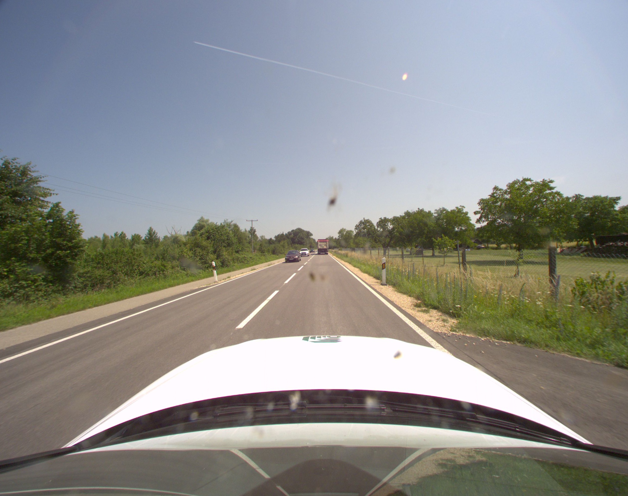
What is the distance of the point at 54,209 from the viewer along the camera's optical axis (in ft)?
31.4

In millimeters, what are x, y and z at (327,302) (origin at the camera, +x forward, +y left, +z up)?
(6638, -254, -1554)

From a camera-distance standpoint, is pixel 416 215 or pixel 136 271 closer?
pixel 136 271

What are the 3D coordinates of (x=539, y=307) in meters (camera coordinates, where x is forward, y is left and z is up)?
(4.66, -4.38, -1.19)

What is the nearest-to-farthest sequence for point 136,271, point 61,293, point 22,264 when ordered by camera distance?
point 22,264 < point 61,293 < point 136,271

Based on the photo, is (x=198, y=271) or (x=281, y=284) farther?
(x=198, y=271)

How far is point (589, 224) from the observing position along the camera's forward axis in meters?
32.4

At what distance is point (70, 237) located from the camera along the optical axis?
918 cm

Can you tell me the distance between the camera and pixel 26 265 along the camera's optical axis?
8.06 metres

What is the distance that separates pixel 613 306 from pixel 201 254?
790 inches

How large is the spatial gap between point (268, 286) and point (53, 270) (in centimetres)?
814

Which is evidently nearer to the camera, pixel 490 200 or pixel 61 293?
pixel 61 293

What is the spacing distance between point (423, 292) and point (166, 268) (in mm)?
14959

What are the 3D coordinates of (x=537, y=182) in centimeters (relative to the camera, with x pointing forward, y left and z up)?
(2401, -2240, 649)

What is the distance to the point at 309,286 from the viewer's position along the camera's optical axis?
373 inches

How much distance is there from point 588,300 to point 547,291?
71cm

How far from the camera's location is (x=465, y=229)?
128ft

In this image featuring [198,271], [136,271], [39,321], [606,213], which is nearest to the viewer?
[39,321]

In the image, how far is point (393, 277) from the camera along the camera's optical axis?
942cm

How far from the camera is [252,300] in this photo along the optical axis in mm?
7089

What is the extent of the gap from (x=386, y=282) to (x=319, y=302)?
4838mm

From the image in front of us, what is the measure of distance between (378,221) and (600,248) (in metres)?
26.6

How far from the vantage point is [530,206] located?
22.9 metres
